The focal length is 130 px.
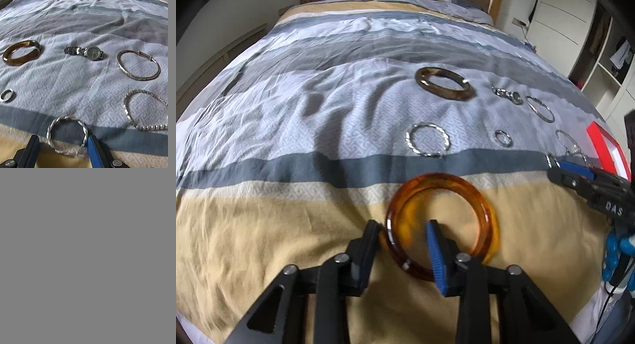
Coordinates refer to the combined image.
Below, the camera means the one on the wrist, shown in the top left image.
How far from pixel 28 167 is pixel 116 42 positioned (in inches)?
8.75

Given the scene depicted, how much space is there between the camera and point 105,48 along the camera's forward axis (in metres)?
0.207

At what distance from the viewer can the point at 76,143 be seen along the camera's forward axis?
4.14 inches

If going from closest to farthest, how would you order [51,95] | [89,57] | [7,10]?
[51,95], [89,57], [7,10]

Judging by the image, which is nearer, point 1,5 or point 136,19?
point 136,19

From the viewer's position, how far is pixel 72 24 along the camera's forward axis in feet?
0.937

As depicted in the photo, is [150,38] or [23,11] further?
[23,11]

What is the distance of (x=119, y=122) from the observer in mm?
118

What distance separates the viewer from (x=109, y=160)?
0.251 ft

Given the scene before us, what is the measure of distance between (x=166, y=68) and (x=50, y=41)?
206 mm

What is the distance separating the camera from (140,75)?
16.3 centimetres

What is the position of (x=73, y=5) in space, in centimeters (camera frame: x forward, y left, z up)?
(44.7, 2.8, 31.8)

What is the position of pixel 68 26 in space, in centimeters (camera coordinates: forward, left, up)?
(27.7, 3.2, 13.4)

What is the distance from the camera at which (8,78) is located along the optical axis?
6.67 inches

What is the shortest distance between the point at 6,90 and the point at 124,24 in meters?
0.288

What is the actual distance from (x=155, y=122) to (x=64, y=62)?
0.141 meters

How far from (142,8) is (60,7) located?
327mm

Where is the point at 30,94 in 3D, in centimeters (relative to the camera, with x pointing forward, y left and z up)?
(14.5, 6.4, -1.1)

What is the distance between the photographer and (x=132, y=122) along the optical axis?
117 millimetres

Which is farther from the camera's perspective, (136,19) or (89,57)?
(136,19)

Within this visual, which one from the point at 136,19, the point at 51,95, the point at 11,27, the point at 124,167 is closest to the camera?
the point at 124,167

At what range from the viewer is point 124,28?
10.29 inches
